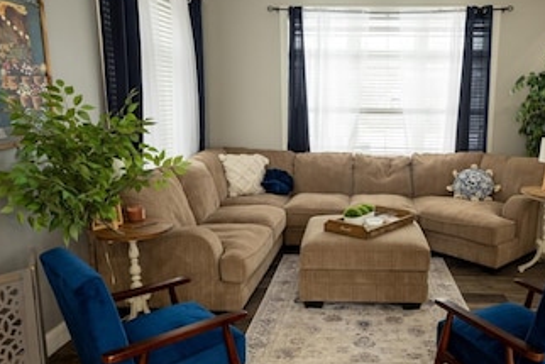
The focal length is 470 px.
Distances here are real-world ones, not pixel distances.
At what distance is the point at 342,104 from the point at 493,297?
8.74 feet

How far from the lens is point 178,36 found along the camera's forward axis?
4.51 meters

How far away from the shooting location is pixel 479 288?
3.38 meters

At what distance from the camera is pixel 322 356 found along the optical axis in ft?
8.58

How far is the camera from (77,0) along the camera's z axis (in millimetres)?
3092

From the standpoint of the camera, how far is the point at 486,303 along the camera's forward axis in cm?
311

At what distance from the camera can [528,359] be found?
1.57m

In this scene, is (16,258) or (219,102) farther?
(219,102)

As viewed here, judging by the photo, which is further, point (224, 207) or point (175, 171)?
point (224, 207)

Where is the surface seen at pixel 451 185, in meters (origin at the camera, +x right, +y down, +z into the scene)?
(1.83, 0.04, 4.56)

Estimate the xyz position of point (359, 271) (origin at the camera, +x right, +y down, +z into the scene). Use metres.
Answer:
(0.60, 0.61, 3.10)

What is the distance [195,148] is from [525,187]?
3.20 metres

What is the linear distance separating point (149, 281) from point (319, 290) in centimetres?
109

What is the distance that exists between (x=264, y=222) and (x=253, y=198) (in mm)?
742

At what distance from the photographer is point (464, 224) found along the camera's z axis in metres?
3.72

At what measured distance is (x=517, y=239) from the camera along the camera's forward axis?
3714 mm

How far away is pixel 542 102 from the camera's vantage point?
4263 mm

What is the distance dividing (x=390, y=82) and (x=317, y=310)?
2.82 m

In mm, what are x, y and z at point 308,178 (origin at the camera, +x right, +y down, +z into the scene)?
(411, -28, 4900)

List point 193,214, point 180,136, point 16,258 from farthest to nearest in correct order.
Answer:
point 180,136
point 193,214
point 16,258

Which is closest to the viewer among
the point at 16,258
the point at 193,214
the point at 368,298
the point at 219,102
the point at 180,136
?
the point at 16,258

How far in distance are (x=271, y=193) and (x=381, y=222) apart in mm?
1651

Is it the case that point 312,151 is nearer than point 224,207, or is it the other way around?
point 224,207
